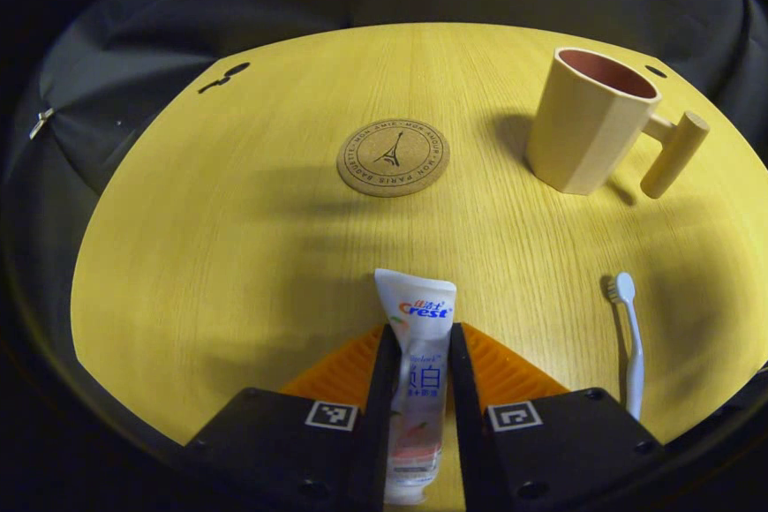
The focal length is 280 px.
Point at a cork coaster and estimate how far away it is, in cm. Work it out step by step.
Pixel: (395, 154)
Endpoints: (337, 158), (448, 158)
Span in the image = 448 - 337 = 111 px
True span ≈ 9.3 cm
Distance from the camera = focal length * true span / span in the image = 280 * 9.3 / 111 = 23.5 cm
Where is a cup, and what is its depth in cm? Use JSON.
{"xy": [598, 101], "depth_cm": 12.7}
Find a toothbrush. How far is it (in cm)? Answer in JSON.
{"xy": [622, 288], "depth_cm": 15.1}
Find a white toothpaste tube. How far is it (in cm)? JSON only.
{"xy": [418, 299], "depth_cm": 13.0}
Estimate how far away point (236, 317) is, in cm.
15.1
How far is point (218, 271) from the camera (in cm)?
16.9
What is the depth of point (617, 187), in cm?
20.9
